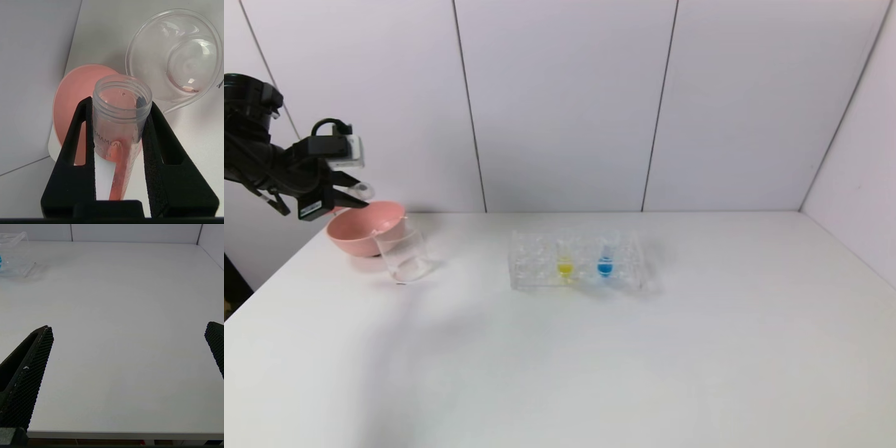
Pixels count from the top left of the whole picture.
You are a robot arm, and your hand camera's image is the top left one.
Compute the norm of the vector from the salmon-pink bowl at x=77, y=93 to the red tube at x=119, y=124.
about 21.5 cm

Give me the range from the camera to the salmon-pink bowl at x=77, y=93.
about 30.9 cm

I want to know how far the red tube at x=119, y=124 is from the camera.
about 10.5 cm

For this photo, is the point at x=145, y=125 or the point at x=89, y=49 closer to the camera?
the point at x=145, y=125

